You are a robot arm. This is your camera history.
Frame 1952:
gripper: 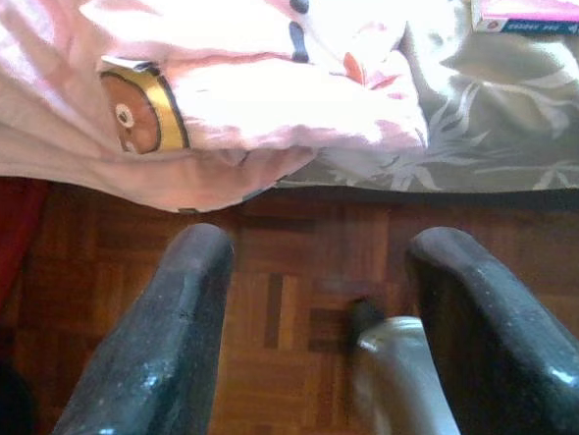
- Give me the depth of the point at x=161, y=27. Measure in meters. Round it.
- Approximately 0.22 metres
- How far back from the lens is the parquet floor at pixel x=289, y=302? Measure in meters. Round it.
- Approximately 0.71 metres
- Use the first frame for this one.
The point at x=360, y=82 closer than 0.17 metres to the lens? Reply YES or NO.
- NO
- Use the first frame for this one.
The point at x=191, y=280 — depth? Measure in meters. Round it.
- Approximately 0.07 metres
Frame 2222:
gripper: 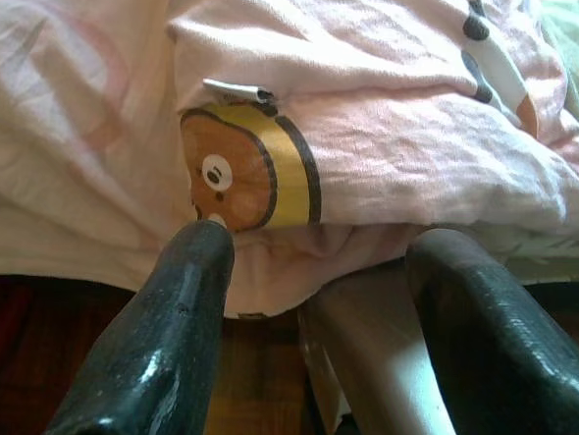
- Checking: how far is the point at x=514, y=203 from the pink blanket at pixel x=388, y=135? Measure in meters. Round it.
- Approximately 0.06 metres
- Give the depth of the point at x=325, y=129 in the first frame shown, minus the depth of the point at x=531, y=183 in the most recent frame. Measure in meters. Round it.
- 0.09 metres
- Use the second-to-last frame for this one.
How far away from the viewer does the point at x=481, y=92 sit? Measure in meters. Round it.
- Approximately 0.29 metres
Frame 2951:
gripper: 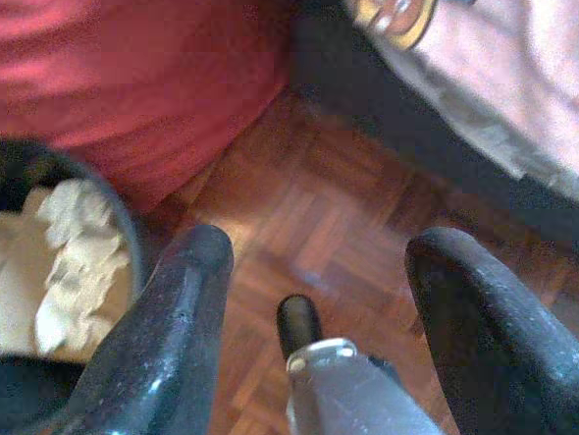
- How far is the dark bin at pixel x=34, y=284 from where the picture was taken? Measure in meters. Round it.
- Approximately 0.50 metres
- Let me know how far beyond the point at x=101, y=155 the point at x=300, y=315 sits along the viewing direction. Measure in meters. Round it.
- Approximately 0.16 metres
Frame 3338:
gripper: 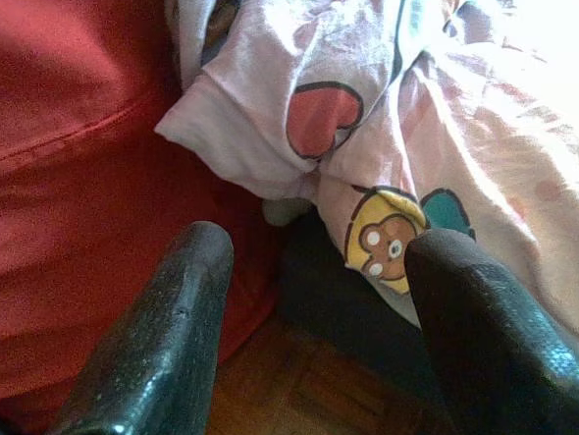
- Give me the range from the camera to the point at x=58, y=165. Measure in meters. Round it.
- Approximately 0.24 metres
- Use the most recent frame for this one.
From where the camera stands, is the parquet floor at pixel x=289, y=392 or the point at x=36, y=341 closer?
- The point at x=36, y=341
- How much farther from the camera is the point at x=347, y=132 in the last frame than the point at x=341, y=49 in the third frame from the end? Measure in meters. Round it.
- 0.16 metres
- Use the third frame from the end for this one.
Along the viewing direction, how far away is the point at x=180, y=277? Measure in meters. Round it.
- Approximately 0.07 metres
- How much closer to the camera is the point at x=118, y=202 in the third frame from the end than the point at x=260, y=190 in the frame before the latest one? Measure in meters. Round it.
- 0.47 metres
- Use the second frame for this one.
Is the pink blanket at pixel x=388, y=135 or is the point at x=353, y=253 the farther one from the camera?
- The point at x=353, y=253
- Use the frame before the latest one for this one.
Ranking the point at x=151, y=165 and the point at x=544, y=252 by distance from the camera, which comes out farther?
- The point at x=544, y=252
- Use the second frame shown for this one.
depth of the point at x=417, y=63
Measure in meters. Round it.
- Approximately 0.14 metres
